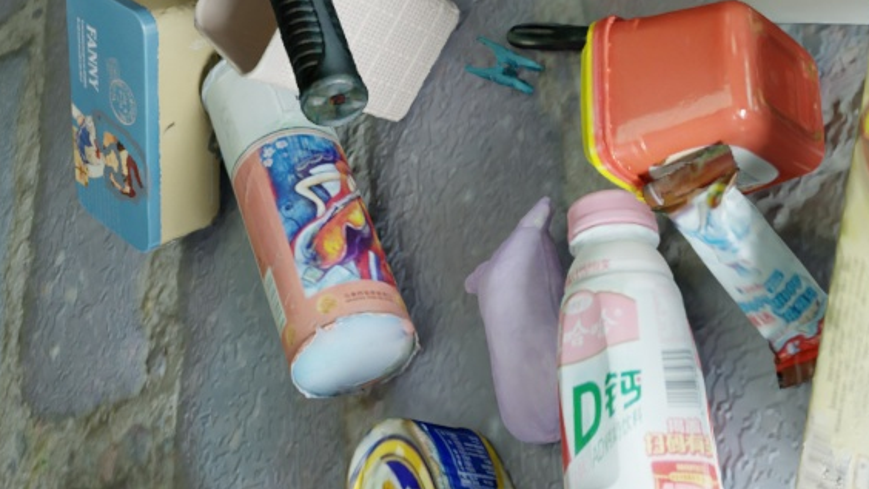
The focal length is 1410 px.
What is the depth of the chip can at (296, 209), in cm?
79.9
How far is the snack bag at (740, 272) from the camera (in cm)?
57.1
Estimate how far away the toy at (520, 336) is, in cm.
67.1
